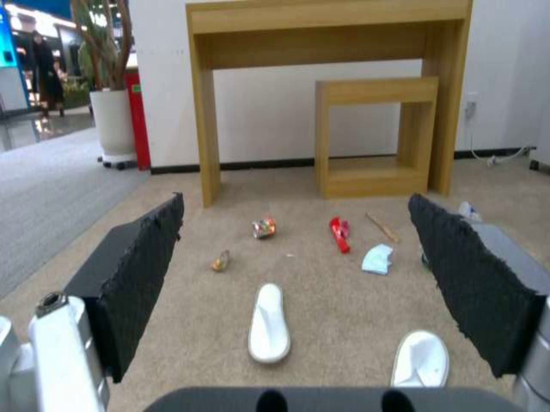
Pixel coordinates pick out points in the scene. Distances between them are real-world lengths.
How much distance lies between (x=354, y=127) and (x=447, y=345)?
1.514 m

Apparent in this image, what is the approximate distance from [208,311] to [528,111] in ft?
8.299

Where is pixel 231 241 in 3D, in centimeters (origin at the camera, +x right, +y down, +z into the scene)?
(-19.7, 12.3, 120.7)

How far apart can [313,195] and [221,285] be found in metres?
0.816

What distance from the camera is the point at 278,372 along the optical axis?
0.662 m

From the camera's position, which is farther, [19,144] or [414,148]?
[19,144]

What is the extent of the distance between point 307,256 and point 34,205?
174.8 cm

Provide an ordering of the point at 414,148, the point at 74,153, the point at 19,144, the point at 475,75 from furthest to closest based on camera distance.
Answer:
the point at 19,144
the point at 74,153
the point at 475,75
the point at 414,148

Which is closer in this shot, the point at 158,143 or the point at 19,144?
the point at 158,143

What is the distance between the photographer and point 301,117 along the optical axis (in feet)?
6.708

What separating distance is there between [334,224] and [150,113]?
1.537 metres

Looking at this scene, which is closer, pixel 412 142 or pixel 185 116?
pixel 412 142

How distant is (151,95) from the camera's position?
1.986 meters

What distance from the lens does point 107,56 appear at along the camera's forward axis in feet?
7.274

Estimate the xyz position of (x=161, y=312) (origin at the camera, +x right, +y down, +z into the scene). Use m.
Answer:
(-0.358, 0.255, 0.849)

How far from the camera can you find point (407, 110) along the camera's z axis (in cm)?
168.9

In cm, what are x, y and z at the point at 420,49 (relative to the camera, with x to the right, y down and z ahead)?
(88.6, -70.9, 165.5)

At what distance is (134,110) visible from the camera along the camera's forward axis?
2.131m

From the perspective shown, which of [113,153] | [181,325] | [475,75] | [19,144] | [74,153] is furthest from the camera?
[19,144]

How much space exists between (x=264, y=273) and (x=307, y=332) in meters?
0.283

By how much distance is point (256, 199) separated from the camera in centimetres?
159.8

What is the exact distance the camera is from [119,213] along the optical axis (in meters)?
1.521

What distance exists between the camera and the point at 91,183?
2.008m
